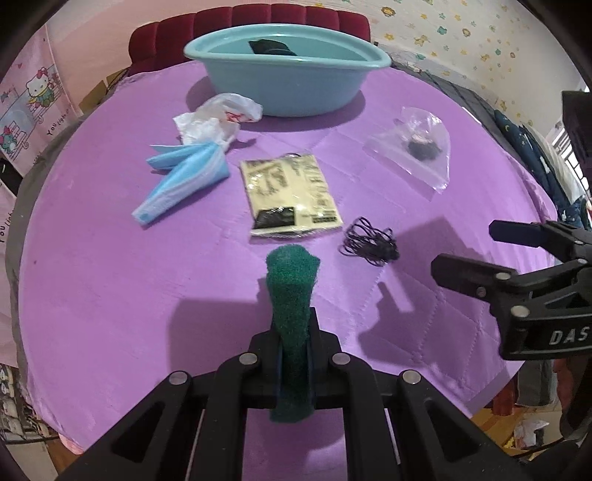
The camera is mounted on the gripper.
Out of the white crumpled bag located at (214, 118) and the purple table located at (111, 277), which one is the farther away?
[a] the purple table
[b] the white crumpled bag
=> b
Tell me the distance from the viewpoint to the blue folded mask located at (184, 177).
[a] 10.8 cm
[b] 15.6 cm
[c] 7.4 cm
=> b
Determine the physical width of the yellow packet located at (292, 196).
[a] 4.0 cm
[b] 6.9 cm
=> b
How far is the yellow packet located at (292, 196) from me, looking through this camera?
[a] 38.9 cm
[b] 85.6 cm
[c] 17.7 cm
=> c
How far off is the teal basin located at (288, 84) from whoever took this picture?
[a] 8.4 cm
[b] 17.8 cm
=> b
